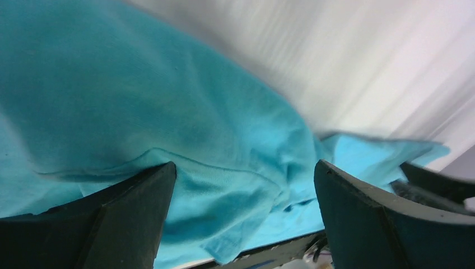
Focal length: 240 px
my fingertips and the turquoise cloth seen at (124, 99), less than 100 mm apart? Yes
